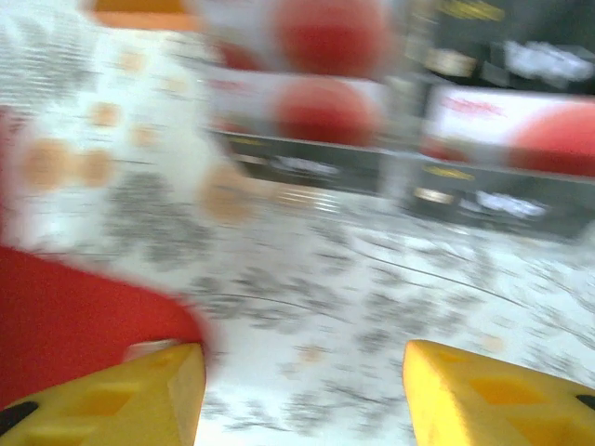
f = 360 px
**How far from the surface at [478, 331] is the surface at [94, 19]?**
32.8 cm

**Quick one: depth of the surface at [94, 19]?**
26.1 cm

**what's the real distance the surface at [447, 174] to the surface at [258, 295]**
12.8 cm

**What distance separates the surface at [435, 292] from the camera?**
20.0 cm

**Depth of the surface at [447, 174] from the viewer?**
16.3 cm

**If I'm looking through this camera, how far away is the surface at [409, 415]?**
19.6 cm

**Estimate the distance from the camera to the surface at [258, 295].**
22.2 cm

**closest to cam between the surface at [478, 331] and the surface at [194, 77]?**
the surface at [478, 331]

